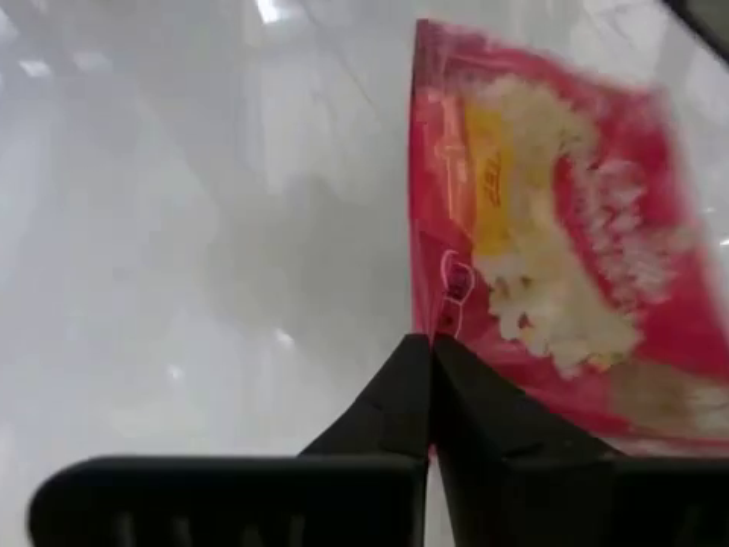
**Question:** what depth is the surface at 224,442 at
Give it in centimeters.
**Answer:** The surface at 224,442 sits 14.2 cm from the camera.

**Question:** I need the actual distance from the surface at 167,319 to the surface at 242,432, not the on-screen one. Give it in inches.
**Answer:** The surface at 242,432 lies at a distance from the surface at 167,319 of about 2.1 in.

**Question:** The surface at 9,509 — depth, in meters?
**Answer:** The range from the camera to the surface at 9,509 is 0.139 m.

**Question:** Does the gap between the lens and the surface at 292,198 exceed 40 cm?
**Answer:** no

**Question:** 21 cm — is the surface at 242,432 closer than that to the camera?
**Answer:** yes

